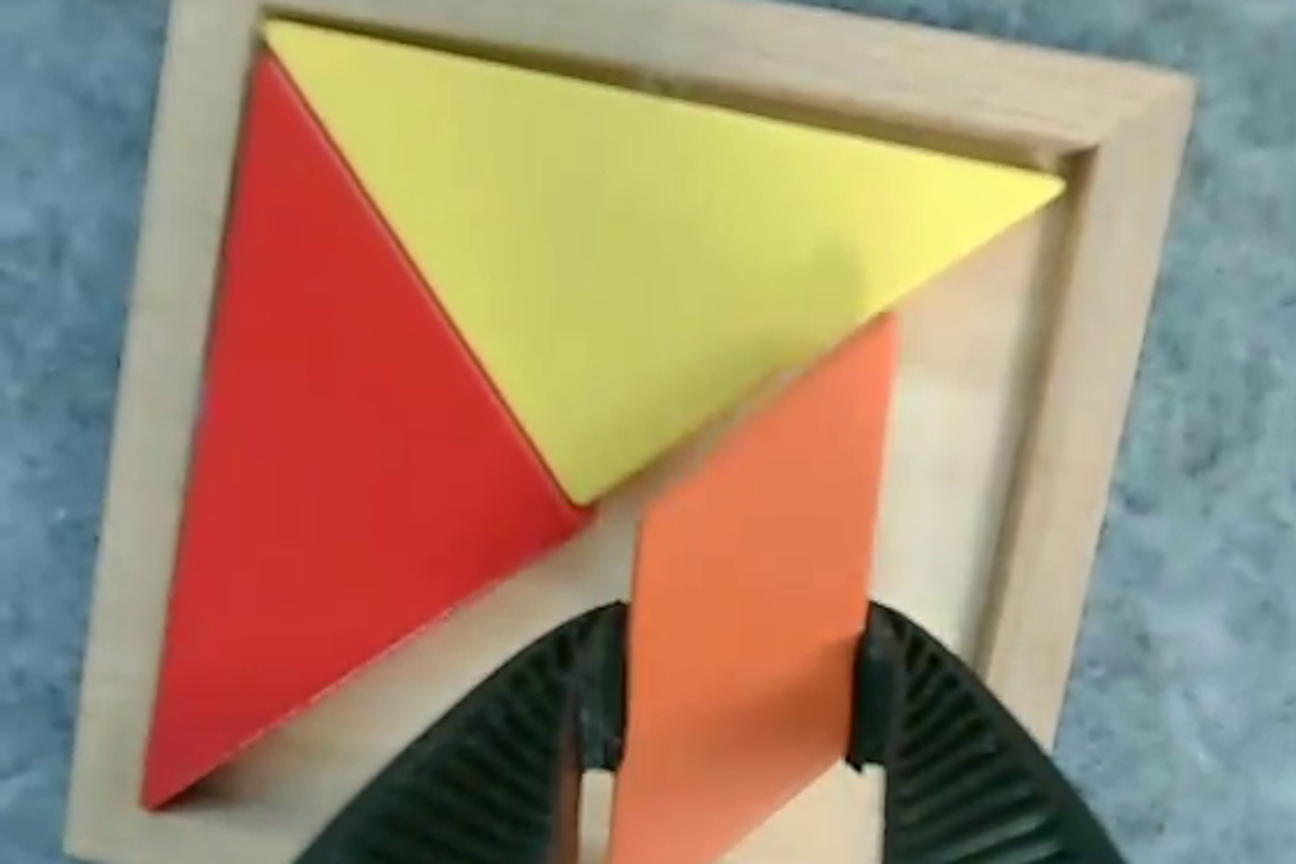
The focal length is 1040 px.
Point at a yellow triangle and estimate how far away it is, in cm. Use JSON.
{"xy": [634, 255], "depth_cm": 12.2}
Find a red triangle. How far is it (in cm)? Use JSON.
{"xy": [366, 481], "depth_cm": 12.6}
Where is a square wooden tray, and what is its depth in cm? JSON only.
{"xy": [1019, 343], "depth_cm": 12.8}
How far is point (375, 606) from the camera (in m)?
0.128
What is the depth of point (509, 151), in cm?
12.2
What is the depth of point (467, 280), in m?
0.123
